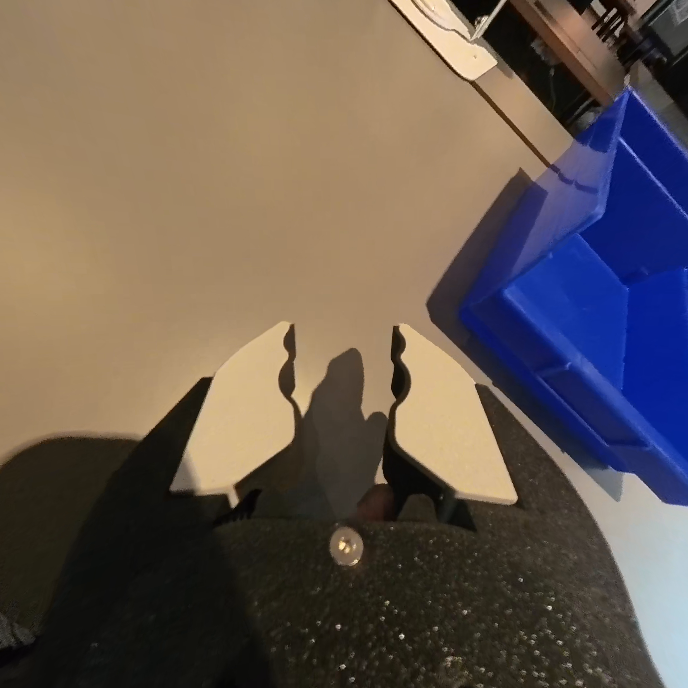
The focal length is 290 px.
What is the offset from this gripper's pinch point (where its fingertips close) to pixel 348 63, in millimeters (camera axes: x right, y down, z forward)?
(5, -255, 130)

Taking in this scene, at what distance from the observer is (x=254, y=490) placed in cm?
6.5

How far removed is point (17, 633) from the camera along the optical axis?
89 mm

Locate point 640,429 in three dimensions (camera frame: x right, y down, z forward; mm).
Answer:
(184, 53, 179)

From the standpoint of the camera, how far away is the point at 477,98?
37.4 cm

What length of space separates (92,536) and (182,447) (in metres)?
0.02

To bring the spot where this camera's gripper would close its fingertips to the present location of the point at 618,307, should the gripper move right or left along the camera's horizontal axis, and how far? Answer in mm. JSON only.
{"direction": "right", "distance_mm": 321}

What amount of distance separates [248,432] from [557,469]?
73 mm

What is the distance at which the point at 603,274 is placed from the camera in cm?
35.1

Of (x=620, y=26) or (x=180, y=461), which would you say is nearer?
(x=180, y=461)

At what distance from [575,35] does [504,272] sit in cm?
189.6

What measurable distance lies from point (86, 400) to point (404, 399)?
4.86 inches

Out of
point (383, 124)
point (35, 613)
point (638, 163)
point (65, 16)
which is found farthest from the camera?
point (638, 163)

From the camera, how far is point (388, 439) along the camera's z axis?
2.86 inches

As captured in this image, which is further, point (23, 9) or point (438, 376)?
point (23, 9)

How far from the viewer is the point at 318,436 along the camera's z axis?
0.15m

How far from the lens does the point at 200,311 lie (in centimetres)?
14.3

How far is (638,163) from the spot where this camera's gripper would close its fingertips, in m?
0.38

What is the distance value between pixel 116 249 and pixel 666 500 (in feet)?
1.22

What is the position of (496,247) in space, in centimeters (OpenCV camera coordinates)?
(13.8, -8.7, 26.1)

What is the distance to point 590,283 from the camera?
12.94 inches

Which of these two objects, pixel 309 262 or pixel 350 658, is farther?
pixel 309 262

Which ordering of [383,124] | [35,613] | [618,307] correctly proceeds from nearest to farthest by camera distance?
[35,613] < [383,124] < [618,307]

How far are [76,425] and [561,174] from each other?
0.36m

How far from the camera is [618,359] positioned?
0.30 m

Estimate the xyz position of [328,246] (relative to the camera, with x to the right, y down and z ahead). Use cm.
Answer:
(-1.1, -6.5, 19.1)

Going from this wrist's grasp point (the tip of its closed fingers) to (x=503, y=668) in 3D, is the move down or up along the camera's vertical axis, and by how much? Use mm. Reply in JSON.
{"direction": "down", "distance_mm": 52}
